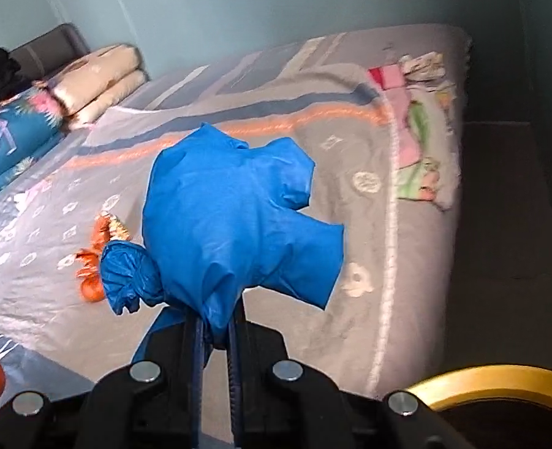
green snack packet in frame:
no
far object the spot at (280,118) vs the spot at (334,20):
the spot at (334,20)
